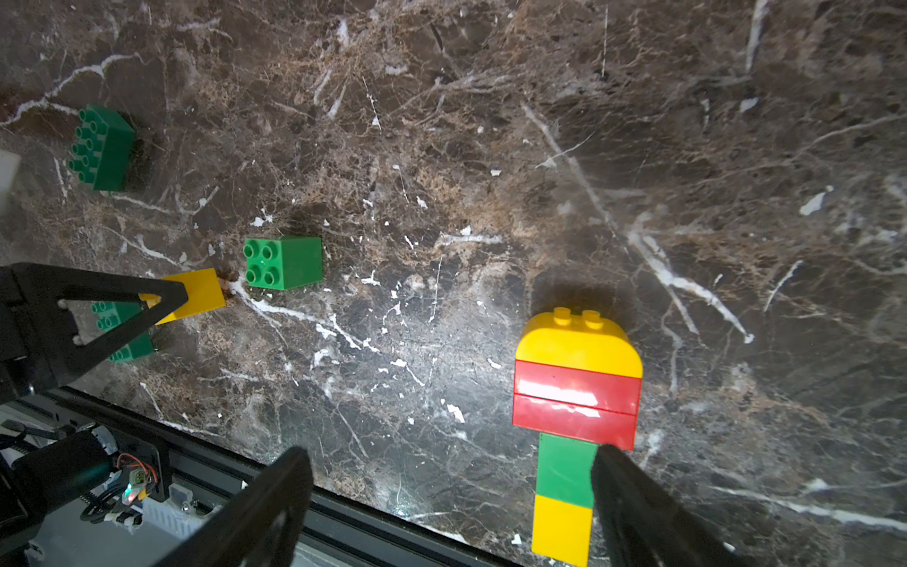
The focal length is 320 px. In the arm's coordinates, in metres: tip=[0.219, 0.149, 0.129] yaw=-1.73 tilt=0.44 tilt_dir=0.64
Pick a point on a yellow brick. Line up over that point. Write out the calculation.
Yellow brick: at (562, 522)
Where the gripper would land: (514, 334)
Error right in the image ≈ 0.035 m
Error up in the image ≈ -0.095 m
Image right, in the arm's axes = (cos(yaw), sin(yaw)) = (cos(-1.73), sin(-1.73)) = (-0.159, -0.987)
Image up, in the arm's axes = (-sin(yaw), cos(yaw)) = (0.987, -0.159)
Move = error right × image right + error up × image up = 0.035 × (-0.159, -0.987) + (-0.095) × (0.987, -0.159) = (-0.099, -0.019) m
Goal = tip + move = (0.219, 0.149) + (-0.099, -0.019) = (0.120, 0.130) m
Length of the move = √((-0.099)² + (-0.019)²) = 0.101 m
Lined up before moving (within 0.02 m)? 0.101 ≥ 0.02, so no
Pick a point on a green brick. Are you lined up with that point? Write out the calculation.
Green brick: at (281, 262)
Where the gripper would land: (514, 334)
Error right in the image ≈ -0.150 m
Error up in the image ≈ 0.043 m
Image right, in the arm's axes = (cos(yaw), sin(yaw)) = (cos(-1.73), sin(-1.73)) = (-0.159, -0.987)
Image up, in the arm's axes = (-sin(yaw), cos(yaw)) = (0.987, -0.159)
Move = error right × image right + error up × image up = -0.150 × (-0.159, -0.987) + 0.043 × (0.987, -0.159) = (0.066, 0.141) m
Goal = tip + move = (0.219, 0.149) + (0.066, 0.141) = (0.285, 0.290) m
Length of the move = √(0.066² + 0.141²) = 0.156 m
Lined up (within 0.02 m)? 0.156 ≥ 0.02, so no
